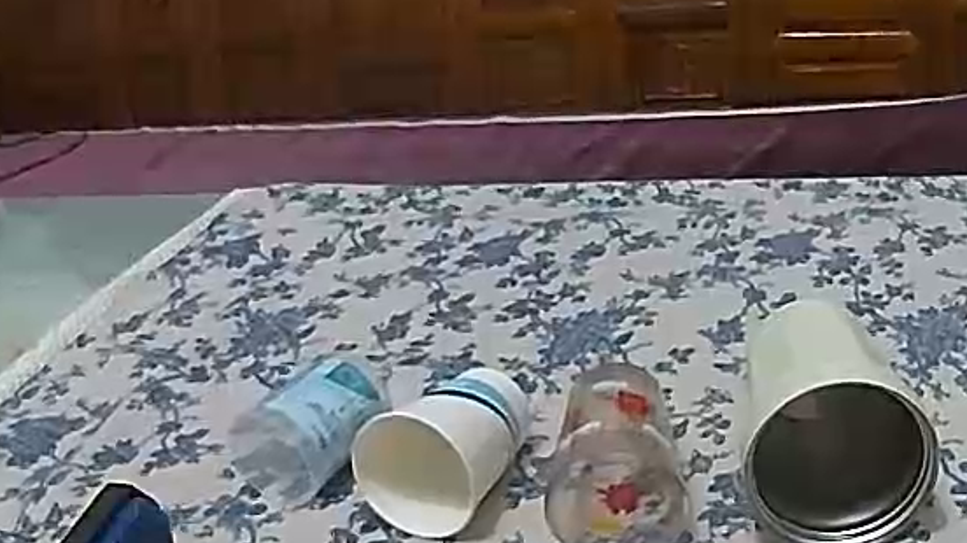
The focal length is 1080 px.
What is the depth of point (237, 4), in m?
1.78
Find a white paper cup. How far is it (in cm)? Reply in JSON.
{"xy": [426, 459], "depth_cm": 51.9}
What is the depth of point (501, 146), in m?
1.50
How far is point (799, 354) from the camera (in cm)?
51.0
